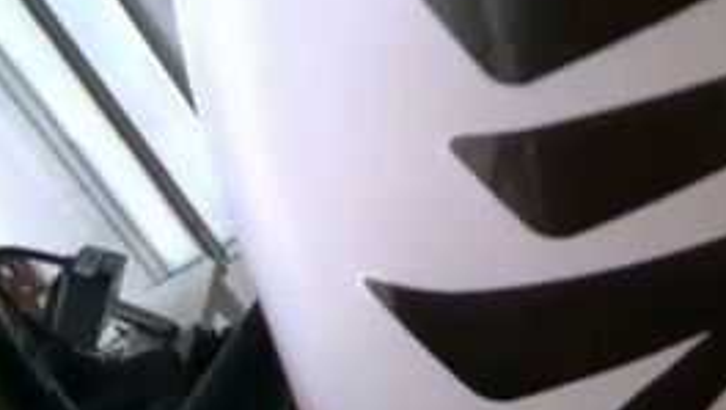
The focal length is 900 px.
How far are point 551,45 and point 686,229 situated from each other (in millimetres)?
15

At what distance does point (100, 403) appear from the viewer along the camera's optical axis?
20.11 inches

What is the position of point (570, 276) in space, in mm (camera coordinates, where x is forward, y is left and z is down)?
(58, -14, 5)

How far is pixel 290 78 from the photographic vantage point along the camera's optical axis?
59 mm

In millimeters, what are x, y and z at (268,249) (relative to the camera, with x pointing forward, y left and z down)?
(71, 7, 4)

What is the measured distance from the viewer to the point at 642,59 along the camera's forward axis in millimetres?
50

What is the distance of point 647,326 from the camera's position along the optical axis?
0.192ft

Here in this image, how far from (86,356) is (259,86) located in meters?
0.489

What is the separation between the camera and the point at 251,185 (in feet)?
0.224

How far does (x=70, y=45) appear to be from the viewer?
10.876 ft

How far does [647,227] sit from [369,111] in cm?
1.9

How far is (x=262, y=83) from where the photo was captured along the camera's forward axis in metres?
0.062

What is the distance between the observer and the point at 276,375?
0.098 metres

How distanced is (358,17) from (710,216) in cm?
2.5

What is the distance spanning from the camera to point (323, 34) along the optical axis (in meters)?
0.056

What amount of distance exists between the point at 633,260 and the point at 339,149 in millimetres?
20

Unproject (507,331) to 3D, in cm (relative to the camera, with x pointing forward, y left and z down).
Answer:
(6.1, -1.0, 0.9)
